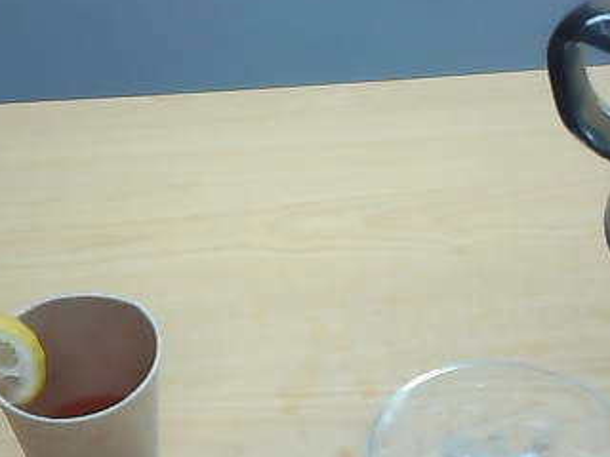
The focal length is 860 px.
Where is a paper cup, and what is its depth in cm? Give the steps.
Location: (86, 435)
Endpoints: (4, 412), (155, 412)
Size in the image = 155 - 4 = 151 px
Physical size ≈ 6.0 cm
Depth = focal length · physical size / size in the image = 860 · 6.0 / 151 = 34.2 cm
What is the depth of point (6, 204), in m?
0.59
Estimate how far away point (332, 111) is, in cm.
68.8
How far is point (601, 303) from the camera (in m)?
0.53
